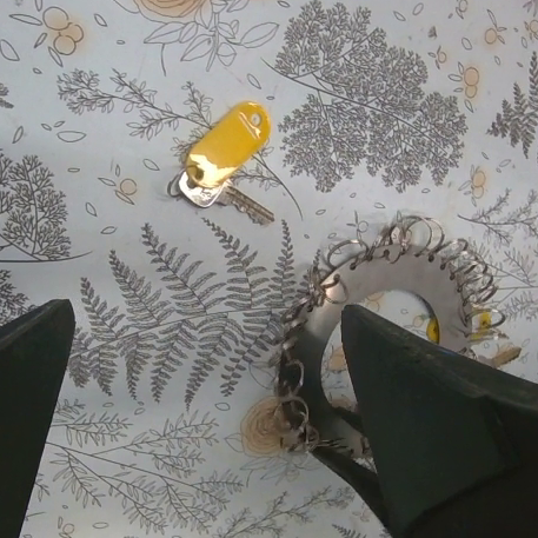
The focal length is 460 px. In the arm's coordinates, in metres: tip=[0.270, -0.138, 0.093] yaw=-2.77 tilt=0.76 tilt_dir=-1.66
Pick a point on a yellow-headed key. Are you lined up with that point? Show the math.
Yellow-headed key: pixel (225, 150)
Spot straight below the gripper: (144, 265)
Gap right in the image ≈ 0.038 m
Gap up in the image ≈ 0.054 m
Image right, in the arm's axes = (cos(yaw), sin(yaw)) = (cos(-2.77), sin(-2.77)) = (-0.932, -0.363)
Image up, in the arm's axes = (-sin(yaw), cos(yaw)) = (0.363, -0.932)
Move = gap right * image right + gap up * image up = 0.038 * (-0.932, -0.363) + 0.054 * (0.363, -0.932) = (-0.016, -0.064) m
Target = tip + move = (0.270, -0.138) + (-0.016, -0.064) = (0.254, -0.202) m
Length of the move = sqrt((-0.016)^2 + (-0.064)^2) = 0.066 m
Lined up (within 0.02 m)? 0.066 >= 0.02, so no
